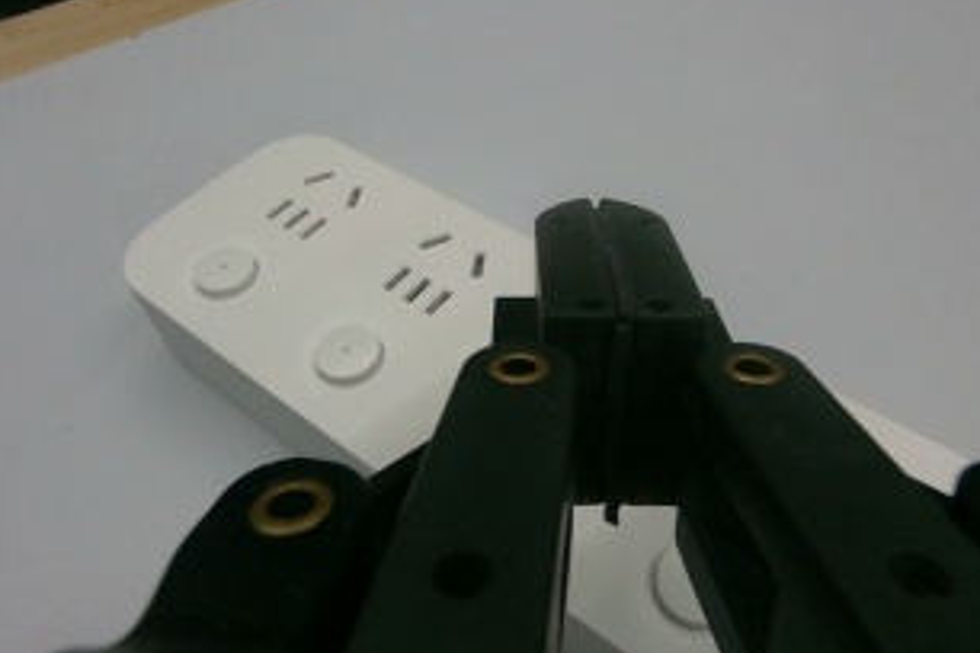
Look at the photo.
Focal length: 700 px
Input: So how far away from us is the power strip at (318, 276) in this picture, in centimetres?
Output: approx. 16.5 cm
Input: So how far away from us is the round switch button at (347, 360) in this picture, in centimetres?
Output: approx. 14.7 cm
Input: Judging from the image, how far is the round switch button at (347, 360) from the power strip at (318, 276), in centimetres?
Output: approx. 2.8 cm
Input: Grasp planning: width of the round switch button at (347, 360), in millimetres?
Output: approx. 13 mm
